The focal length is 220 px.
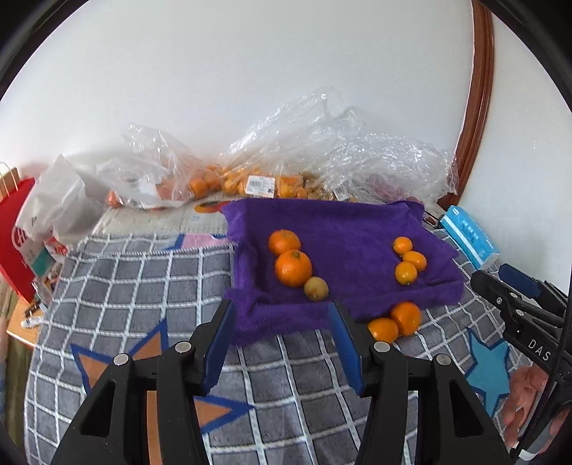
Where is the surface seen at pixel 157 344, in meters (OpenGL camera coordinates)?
(-0.122, -0.094, -0.176)

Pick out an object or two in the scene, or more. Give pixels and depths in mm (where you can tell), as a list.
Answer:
- blue tissue pack (467, 237): 348 mm
- red paper bag (14, 233)
- purple towel (343, 233): 353 mm
- small yellowish fruit (315, 287): 232 mm

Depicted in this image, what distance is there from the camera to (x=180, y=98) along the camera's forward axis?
339mm

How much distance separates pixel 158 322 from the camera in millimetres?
196

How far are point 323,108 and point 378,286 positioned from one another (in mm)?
310

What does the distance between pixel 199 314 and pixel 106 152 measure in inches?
18.54

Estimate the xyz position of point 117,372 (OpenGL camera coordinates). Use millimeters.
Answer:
(-59, -45, -53)

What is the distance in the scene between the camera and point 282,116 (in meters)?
0.345

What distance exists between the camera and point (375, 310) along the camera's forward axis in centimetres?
21.8

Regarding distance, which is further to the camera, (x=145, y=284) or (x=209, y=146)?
(x=209, y=146)

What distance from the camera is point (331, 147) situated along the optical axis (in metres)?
0.403

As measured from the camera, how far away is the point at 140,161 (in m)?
0.236

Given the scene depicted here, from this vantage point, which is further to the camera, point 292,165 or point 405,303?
point 292,165

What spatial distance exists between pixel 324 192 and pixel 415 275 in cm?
22.0

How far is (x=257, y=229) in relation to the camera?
308mm

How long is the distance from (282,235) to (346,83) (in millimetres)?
391

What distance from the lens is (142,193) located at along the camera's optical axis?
0.991ft

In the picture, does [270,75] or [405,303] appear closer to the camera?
[405,303]
